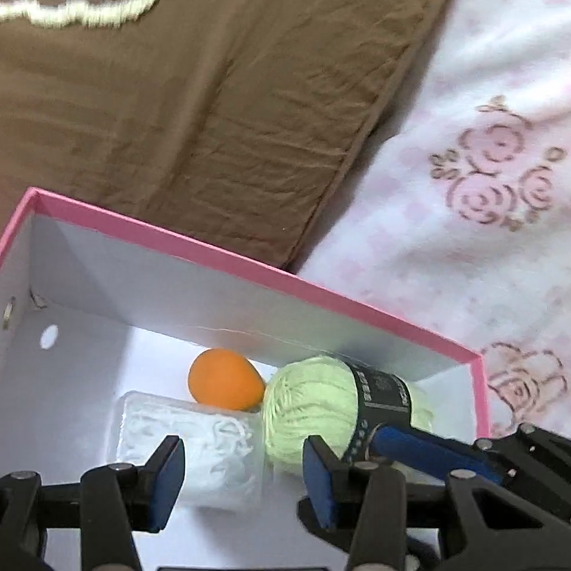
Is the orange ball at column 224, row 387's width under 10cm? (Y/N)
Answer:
Y
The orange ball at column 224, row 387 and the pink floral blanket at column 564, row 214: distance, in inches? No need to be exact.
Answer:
That's roughly 9in.
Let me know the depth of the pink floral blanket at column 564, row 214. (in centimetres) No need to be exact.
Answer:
It's about 20cm away.
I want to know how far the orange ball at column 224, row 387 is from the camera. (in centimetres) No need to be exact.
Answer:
27cm from the camera.
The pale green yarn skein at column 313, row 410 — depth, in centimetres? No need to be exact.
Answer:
Its depth is about 25cm.
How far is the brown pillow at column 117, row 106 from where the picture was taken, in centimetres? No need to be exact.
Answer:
I'd say 17cm.
